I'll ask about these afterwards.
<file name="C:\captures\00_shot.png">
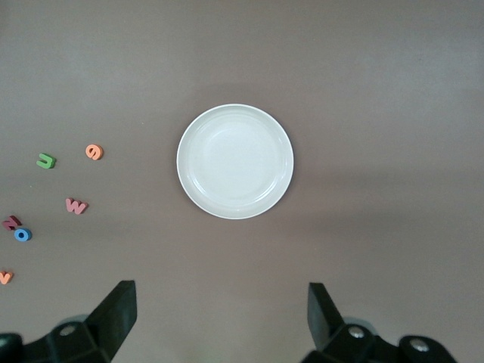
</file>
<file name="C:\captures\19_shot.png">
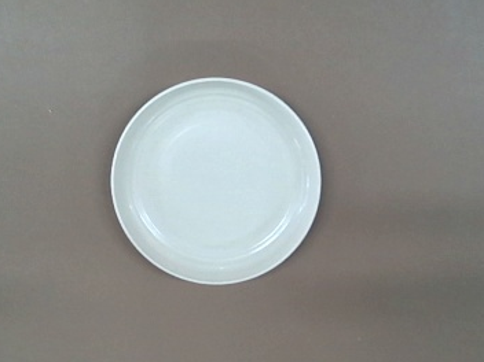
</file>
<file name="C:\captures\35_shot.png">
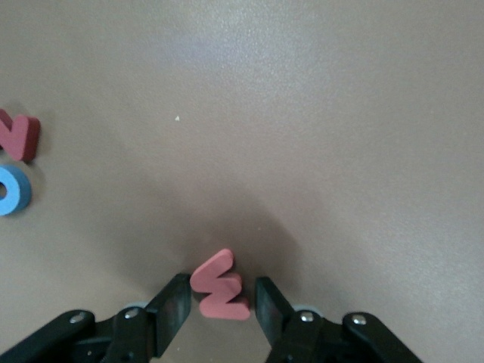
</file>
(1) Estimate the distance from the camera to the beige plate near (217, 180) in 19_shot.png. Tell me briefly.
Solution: Roughly 524 mm.
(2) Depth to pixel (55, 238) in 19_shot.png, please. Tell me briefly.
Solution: About 532 mm.
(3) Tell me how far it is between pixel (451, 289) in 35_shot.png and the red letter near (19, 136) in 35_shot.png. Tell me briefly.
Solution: About 228 mm, straight-line.
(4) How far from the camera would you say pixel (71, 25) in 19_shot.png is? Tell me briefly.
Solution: Looks like 502 mm.
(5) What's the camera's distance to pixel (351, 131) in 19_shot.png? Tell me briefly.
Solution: 524 mm, roughly.
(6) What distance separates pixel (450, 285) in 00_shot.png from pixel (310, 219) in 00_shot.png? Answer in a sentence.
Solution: It comes to 315 mm.
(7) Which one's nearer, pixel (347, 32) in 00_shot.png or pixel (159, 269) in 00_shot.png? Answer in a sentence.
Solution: Pixel (347, 32) in 00_shot.png is nearer.
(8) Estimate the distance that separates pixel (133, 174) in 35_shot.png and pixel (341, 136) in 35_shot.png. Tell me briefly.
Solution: Straight line: 104 mm.
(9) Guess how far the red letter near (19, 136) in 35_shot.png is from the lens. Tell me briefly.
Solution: About 140 mm from the camera.
